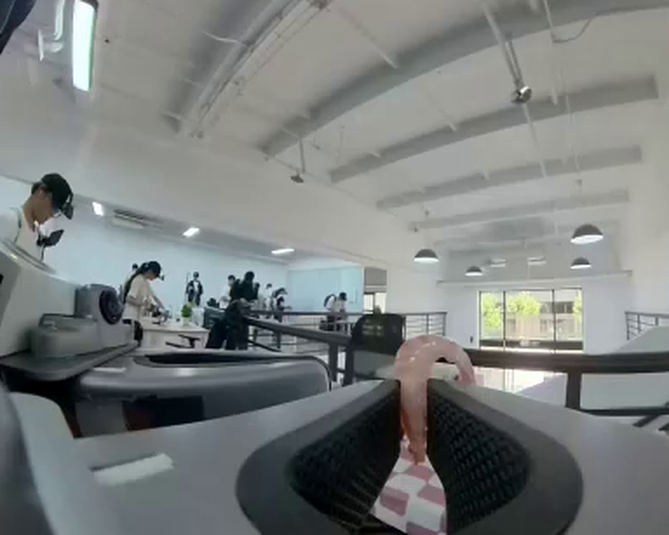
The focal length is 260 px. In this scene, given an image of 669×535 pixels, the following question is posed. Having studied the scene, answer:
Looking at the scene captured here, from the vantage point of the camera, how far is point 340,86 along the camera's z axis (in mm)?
2669

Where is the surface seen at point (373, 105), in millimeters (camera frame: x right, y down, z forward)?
(355, -1820, 2640)

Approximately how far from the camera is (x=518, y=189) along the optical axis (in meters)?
3.988

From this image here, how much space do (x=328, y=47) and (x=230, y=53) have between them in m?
0.930

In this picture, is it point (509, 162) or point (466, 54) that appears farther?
point (509, 162)

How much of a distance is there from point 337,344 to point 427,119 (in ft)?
10.108

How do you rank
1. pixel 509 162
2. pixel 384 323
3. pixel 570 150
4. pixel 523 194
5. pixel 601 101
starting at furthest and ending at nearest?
pixel 523 194 → pixel 509 162 → pixel 570 150 → pixel 601 101 → pixel 384 323

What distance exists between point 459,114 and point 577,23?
1.842m

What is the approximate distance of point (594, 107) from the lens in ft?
5.619

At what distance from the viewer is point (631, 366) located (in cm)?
51.4

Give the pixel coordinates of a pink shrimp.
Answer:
(420, 382)

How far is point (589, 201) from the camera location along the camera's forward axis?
3.399 metres

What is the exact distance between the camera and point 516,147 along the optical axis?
306.5cm

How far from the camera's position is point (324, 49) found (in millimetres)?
2186

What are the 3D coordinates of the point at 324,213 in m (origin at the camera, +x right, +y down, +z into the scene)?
(-0.206, -1.037, 5.130)

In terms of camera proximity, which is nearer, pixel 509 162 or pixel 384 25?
pixel 384 25

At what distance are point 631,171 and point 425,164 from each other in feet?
12.314

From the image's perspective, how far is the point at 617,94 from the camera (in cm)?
146.6
